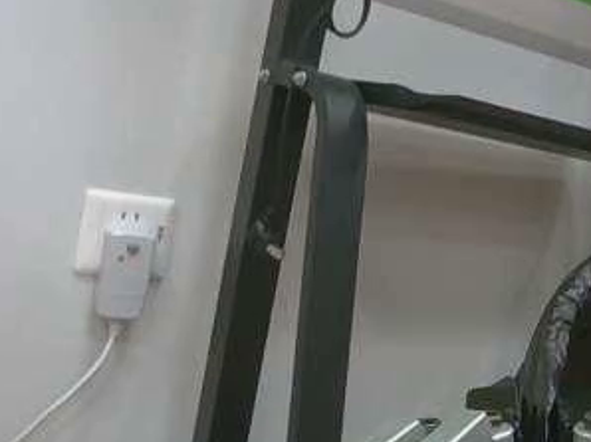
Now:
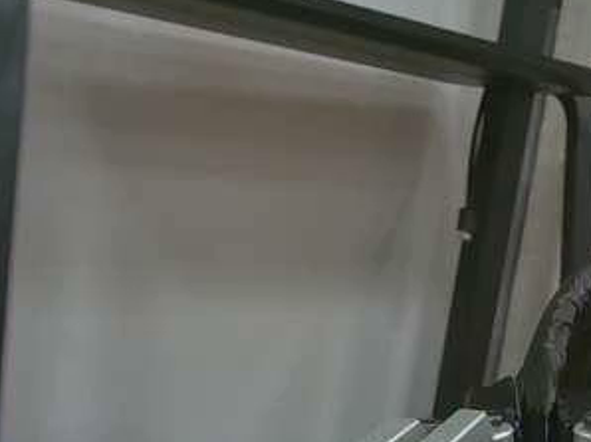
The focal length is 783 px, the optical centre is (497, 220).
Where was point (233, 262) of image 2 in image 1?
[408, 308]
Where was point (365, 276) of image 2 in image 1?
[505, 321]
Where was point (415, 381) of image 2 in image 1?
hidden
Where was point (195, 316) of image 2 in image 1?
[377, 353]
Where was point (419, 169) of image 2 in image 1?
[551, 230]
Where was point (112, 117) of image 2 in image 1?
hidden
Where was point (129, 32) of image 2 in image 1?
hidden
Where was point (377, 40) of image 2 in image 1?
out of view
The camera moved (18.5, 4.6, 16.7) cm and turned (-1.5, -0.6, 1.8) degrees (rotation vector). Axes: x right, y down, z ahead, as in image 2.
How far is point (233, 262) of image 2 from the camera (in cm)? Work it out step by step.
Same point in image 1: (408, 308)
Lens distortion: small
With the camera's turn undone = (408, 308) rotated by (1.5, 0.6, -1.8) degrees = (419, 290)
Parallax in x = 419 − 233 = 186 px
Pixels from centre = 419 − 497 = -78 px
Depth = (focal length × move right − pixels from centre × move ahead) / parallax = (783 × 18.5 − (-78) × 16.7) / 186 = (14485.5 − (-1302.6)) / 186 = 15788.1 / 186 = 84.9 cm
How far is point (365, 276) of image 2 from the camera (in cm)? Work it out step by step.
Same point in image 1: (505, 321)
Lens distortion: small
With the camera's turn undone = (505, 321) rotated by (1.5, 0.6, -1.8) degrees = (516, 300)
Parallax in x = 516 − 365 = 151 px
Pixels from centre = 516 − 497 = 19 px
Depth = (focal length × move right − pixels from centre × move ahead) / parallax = (783 × 18.5 − 19 × 16.7) / 151 = (14485.5 − 317.3) / 151 = 14168.2 / 151 = 93.8 cm
